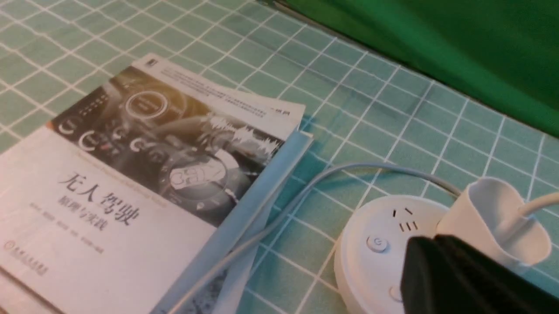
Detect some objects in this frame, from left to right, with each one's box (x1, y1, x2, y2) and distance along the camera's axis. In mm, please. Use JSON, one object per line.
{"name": "book", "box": [0, 54, 312, 314], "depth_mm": 316}
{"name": "green cloth", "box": [285, 0, 559, 137], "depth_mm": 461}
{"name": "white round plastic device", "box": [335, 195, 448, 314], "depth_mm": 312}
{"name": "white plastic cup", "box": [437, 177, 552, 274], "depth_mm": 303}

